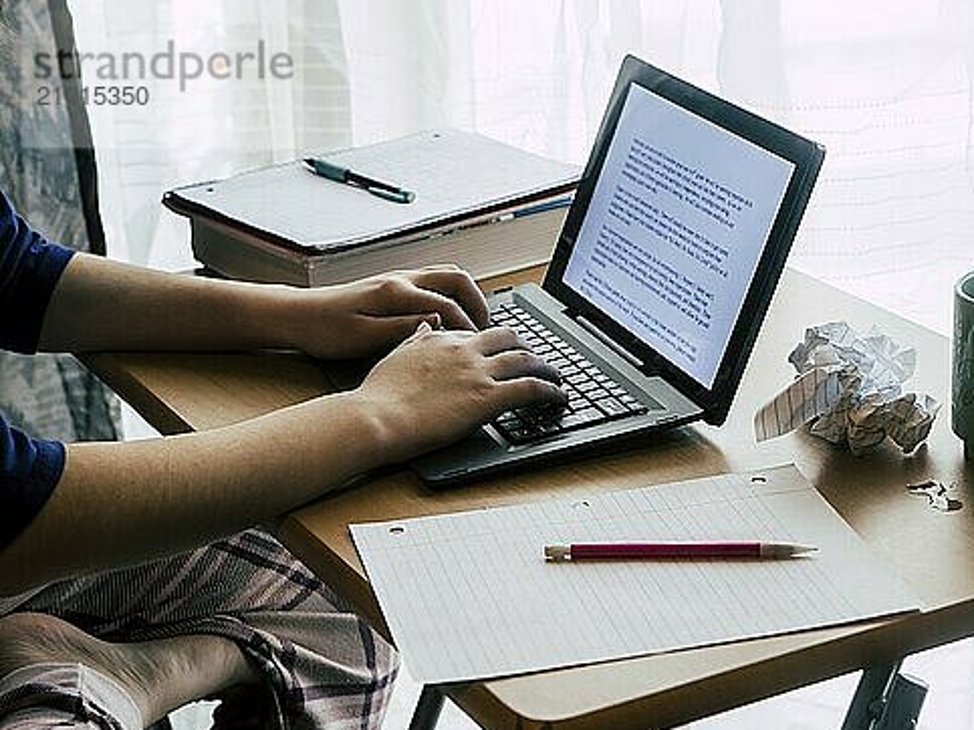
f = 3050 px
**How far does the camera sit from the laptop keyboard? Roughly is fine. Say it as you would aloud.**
One hundred eighty-one centimetres.

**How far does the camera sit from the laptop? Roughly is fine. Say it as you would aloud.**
One hundred eighty-four centimetres.

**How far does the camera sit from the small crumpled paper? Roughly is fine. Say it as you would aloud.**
One hundred seventy-two centimetres.

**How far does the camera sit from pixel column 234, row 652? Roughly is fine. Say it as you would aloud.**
One hundred ninety-two centimetres.

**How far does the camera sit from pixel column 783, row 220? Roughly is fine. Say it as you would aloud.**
One hundred seventy-two centimetres.

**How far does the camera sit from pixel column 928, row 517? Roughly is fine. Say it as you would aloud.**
One hundred sixty-four centimetres.

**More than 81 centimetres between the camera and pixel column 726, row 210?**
Yes.

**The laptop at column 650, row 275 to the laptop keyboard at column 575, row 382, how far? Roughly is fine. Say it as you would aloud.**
Nine centimetres.

